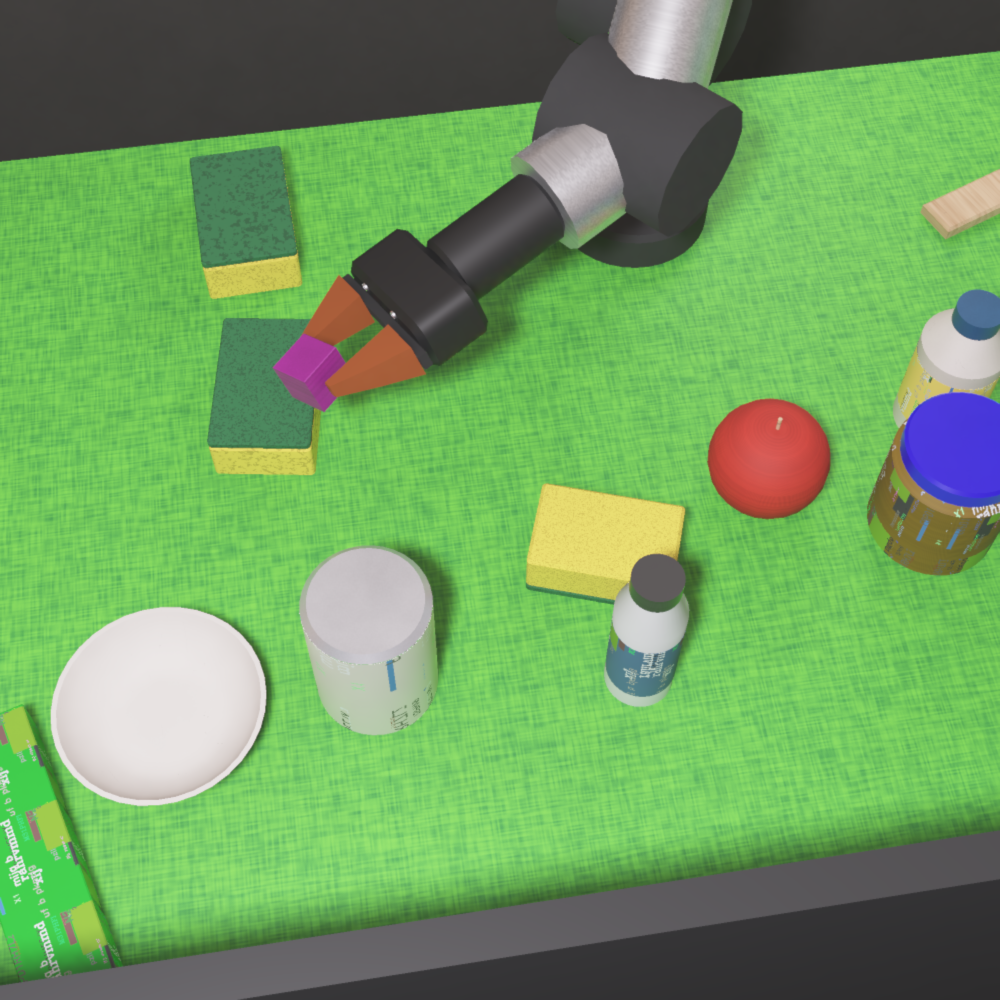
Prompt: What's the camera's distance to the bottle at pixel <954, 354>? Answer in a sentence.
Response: In camera coordinates, the bottle at pixel <954, 354> has a depth of 37.4 inches.

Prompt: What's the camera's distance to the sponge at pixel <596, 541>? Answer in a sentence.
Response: In camera coordinates, the sponge at pixel <596, 541> has a depth of 37.1 inches.

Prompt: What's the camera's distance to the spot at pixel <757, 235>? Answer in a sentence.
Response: In camera coordinates, the spot at pixel <757, 235> has a depth of 44.0 inches.

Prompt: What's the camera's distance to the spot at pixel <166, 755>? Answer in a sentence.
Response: In camera coordinates, the spot at pixel <166, 755> has a depth of 35.6 inches.

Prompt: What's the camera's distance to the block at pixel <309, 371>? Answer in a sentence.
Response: In camera coordinates, the block at pixel <309, 371> has a depth of 33.5 inches.

